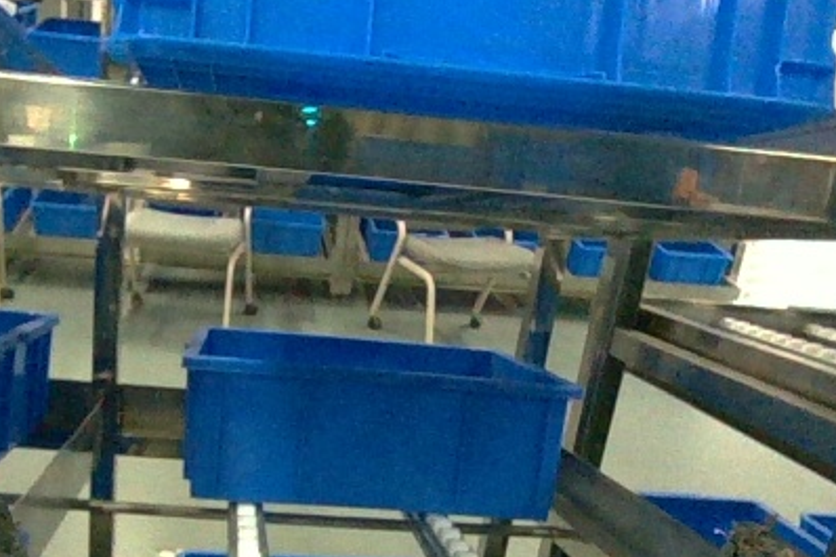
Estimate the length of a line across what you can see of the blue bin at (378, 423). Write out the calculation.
Physical size ≈ 44.6 cm
Opposite edges: (186, 412), (559, 435)
Size in pixels = √((559 - 186)² + (435 - 412)²) = 374 px
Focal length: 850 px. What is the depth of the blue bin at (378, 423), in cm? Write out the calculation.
Depth = focal length · physical size / size in pixels = 850 · 44.6 / 374 = 101.4 cm
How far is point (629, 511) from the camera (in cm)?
98.4
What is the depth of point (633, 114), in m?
0.477
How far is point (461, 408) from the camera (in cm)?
100.3
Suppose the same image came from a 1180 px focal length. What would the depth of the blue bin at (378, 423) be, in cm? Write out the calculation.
Depth = focal length · physical size / size in pixels = 1180 · 44.6 / 374 = 140.7 cm
